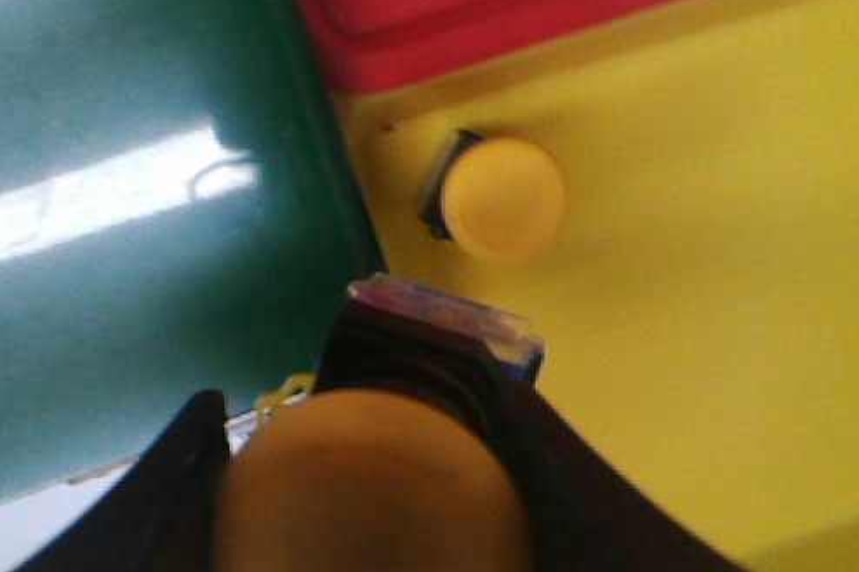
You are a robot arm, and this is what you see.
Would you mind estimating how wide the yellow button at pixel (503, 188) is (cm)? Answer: 3.7 centimetres
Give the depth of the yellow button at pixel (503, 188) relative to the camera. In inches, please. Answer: 10.0 inches
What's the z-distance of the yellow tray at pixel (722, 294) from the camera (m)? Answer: 0.339 metres
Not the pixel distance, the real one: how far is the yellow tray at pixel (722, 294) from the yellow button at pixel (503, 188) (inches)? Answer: 5.4 inches
